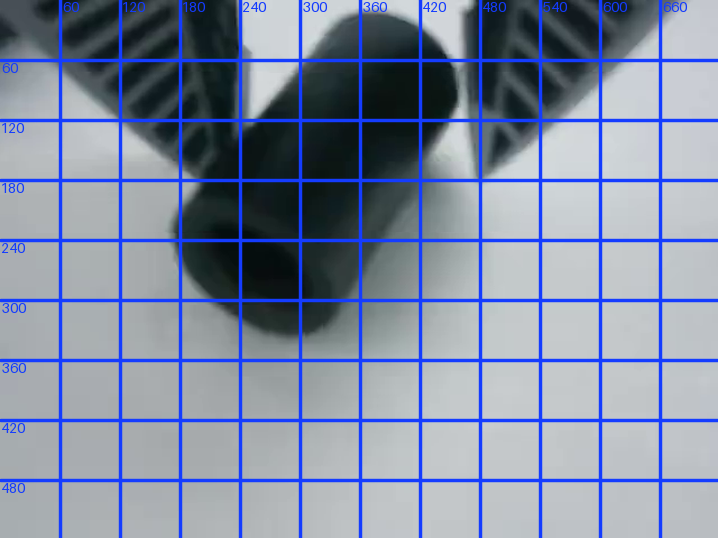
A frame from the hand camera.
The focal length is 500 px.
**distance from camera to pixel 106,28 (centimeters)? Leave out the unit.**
6.3

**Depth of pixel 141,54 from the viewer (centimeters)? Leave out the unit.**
6.7

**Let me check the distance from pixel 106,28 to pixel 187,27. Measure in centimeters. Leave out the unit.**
1.0

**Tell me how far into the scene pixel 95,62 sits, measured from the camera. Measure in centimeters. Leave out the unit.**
6.6

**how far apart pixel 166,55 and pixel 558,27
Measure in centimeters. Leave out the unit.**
5.1

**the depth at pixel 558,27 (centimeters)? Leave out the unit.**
6.5

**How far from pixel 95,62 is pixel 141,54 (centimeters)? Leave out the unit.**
0.6

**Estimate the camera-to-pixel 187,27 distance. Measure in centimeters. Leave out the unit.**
6.5

